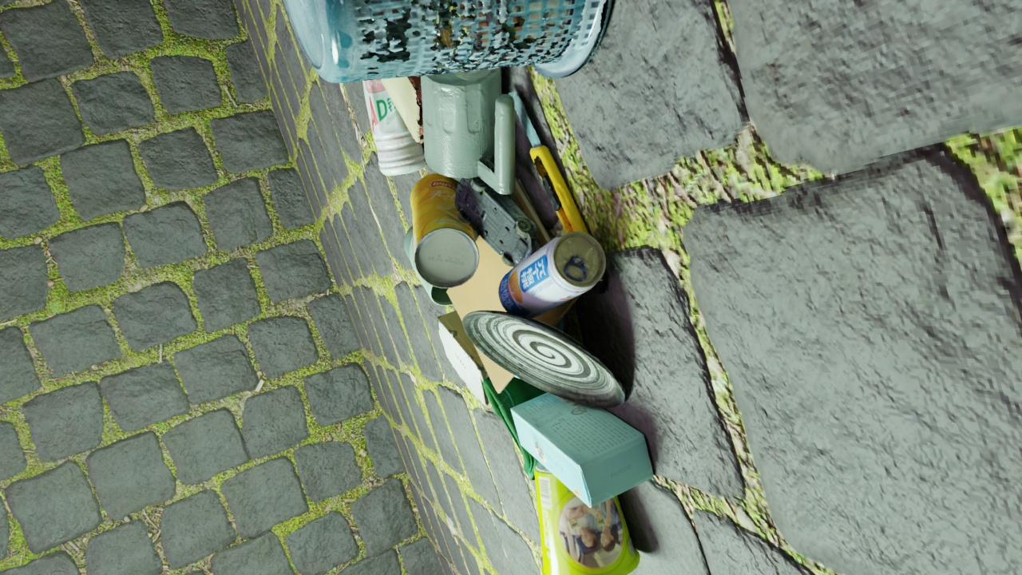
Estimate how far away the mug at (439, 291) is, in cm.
99.8
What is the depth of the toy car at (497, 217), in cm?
75.7
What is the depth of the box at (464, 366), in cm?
105.5
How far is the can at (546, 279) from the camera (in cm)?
66.8
